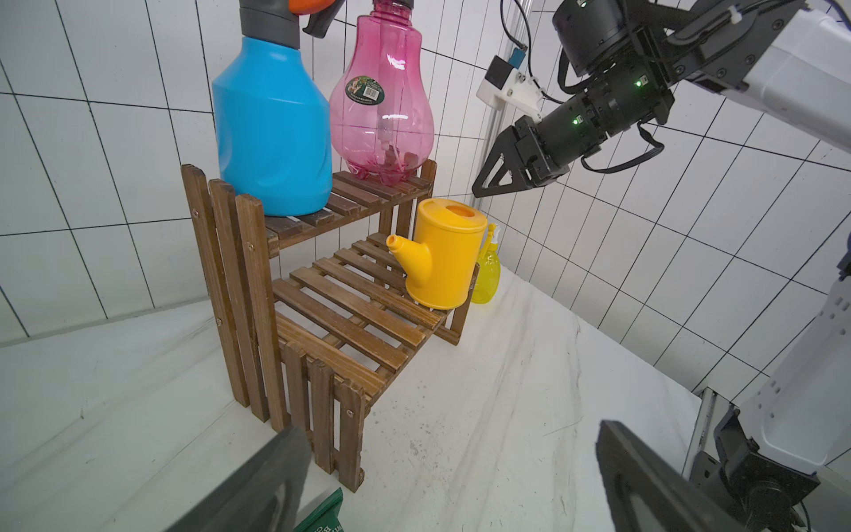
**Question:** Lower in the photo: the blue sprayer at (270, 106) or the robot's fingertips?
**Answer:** the robot's fingertips

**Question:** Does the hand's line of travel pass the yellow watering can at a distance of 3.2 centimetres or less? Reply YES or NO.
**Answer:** NO

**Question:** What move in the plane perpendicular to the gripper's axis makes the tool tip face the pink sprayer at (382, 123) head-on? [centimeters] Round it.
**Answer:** 7 centimetres to the left and 7 centimetres up

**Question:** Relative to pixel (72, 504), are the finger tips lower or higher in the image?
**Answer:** higher

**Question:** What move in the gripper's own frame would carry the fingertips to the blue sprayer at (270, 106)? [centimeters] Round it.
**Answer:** 13 centimetres to the left, 9 centimetres up and 20 centimetres forward

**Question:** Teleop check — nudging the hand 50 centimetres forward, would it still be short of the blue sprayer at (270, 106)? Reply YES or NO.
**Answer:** NO

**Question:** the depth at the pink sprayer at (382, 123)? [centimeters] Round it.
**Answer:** 35 centimetres

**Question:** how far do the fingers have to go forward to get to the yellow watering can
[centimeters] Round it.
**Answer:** 28 centimetres

